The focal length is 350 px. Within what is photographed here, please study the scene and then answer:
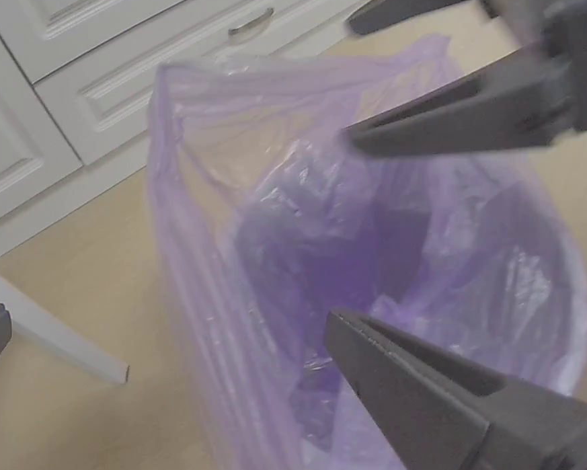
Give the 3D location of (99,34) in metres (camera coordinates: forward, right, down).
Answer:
(0.388, -0.265, -0.285)

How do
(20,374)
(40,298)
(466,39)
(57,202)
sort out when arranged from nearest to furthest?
(20,374) < (40,298) < (57,202) < (466,39)

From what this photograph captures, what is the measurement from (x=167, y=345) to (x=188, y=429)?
109mm

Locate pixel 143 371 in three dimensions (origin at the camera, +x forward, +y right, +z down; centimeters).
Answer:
(41.8, -17.6, 18.3)

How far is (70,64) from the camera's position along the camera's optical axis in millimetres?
388

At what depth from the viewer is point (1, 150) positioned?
1.282 feet

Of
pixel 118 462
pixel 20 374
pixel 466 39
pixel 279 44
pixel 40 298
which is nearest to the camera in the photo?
pixel 118 462

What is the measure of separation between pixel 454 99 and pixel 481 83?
1.1cm

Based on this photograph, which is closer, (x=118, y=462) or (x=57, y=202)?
(x=118, y=462)

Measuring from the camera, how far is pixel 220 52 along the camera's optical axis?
0.56 metres

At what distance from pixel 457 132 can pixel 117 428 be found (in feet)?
1.49

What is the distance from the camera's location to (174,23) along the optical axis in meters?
0.47

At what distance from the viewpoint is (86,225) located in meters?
0.55

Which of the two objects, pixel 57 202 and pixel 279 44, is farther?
pixel 279 44

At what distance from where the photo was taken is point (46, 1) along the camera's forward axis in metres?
0.30

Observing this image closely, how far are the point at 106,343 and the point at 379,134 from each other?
0.46 meters

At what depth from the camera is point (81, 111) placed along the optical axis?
0.45 m

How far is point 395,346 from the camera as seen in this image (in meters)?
0.09

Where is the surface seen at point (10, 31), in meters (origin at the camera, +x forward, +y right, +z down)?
(0.294, -0.355, -0.256)

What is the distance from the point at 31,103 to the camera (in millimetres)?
382

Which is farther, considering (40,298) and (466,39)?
(466,39)

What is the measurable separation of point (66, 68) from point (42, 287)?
1.199 ft

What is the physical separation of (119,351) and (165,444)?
5.40 inches
